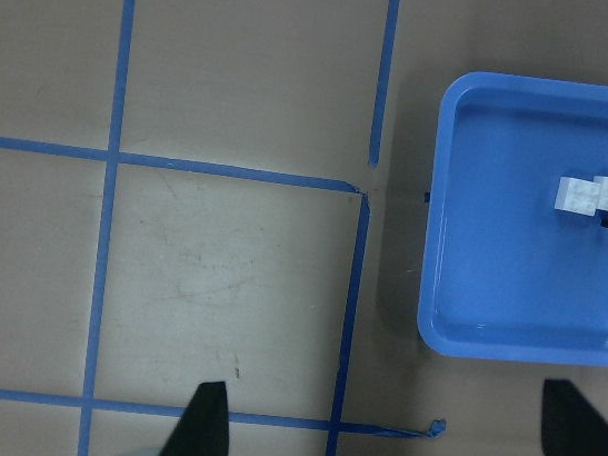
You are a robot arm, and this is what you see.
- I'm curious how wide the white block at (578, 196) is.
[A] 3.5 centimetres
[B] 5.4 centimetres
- [A]
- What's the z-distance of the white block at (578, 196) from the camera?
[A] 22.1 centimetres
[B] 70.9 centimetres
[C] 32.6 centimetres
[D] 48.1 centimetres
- [D]
